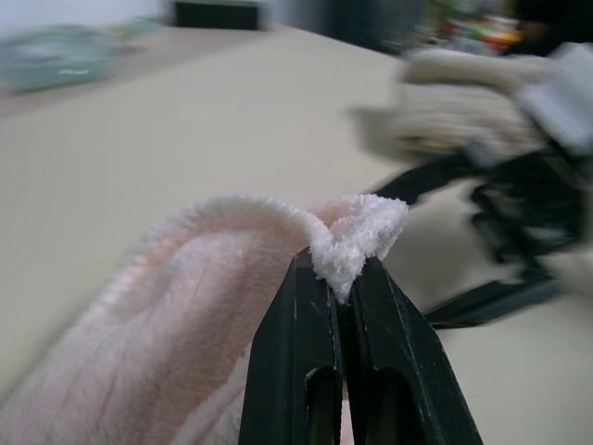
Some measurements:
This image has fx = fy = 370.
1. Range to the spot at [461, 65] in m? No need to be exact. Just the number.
0.36
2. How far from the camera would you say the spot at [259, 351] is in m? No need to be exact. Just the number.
0.06
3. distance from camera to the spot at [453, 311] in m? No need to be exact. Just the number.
0.17
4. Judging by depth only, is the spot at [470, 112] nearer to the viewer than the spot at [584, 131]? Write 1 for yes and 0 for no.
0
